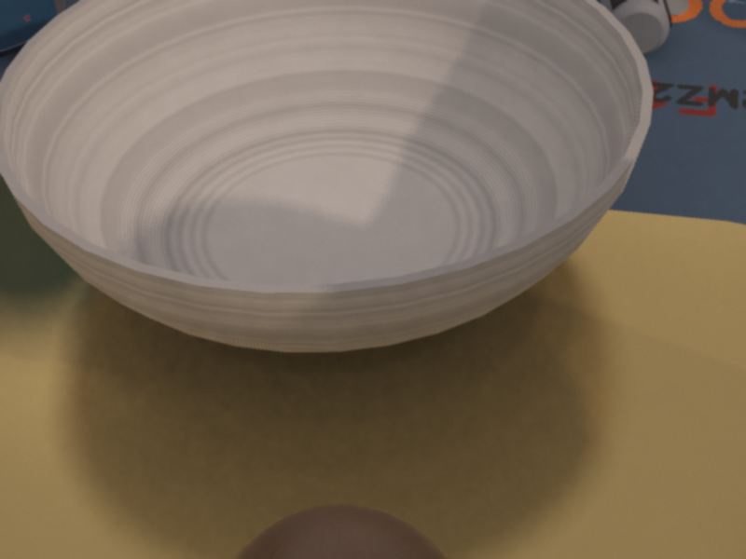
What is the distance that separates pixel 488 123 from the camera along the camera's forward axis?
1.500 ft

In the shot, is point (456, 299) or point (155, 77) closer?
point (456, 299)

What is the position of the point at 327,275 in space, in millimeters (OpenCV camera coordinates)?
(-14, -1, 416)

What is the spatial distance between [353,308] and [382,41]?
171mm

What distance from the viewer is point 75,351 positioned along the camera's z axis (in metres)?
0.40

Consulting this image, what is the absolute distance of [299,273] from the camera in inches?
16.43

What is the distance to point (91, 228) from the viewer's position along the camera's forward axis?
410 mm

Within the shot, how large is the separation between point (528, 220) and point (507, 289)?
7.4 cm

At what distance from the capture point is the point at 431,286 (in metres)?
0.33

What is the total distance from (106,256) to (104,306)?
7.8 centimetres

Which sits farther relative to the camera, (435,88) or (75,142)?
(435,88)

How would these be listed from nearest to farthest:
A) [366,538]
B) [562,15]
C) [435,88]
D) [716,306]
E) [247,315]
[366,538] < [247,315] < [716,306] < [562,15] < [435,88]

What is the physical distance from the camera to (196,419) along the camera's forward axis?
377 millimetres

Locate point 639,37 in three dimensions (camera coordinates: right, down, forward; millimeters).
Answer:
(98, -89, 505)

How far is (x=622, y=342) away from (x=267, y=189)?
0.13m

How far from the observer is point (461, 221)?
17.08 inches

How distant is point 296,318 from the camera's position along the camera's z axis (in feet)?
1.10
